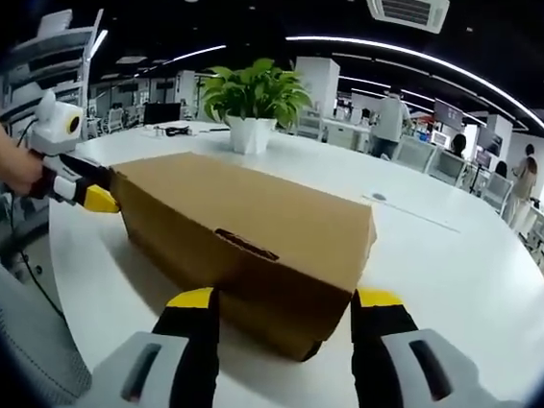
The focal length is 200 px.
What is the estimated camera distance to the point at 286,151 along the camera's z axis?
777 mm

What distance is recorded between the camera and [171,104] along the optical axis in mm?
2285

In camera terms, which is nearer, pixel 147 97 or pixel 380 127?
pixel 380 127

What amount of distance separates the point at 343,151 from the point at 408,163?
1363 mm

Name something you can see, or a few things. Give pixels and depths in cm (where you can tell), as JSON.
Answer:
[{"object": "plant", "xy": [252, 104], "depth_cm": 57.1}, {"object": "table", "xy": [456, 262]}]

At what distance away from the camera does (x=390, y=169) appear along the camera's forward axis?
2.480 ft

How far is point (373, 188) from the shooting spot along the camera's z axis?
0.519 meters

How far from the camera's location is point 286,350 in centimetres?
14.0

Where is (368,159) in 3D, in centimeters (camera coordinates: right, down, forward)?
(43.9, -20.2, 83.6)

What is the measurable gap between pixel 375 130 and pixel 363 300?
9.263ft

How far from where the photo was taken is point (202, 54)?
4864mm

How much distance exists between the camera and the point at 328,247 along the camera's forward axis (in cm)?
11.2

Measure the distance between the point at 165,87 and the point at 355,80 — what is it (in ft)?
20.454

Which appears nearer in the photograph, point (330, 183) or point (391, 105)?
point (330, 183)

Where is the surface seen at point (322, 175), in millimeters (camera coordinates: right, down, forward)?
(144, -83, 565)

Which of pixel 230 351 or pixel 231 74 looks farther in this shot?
pixel 231 74

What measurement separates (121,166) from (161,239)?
11.8 cm

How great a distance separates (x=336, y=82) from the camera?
15.838 feet
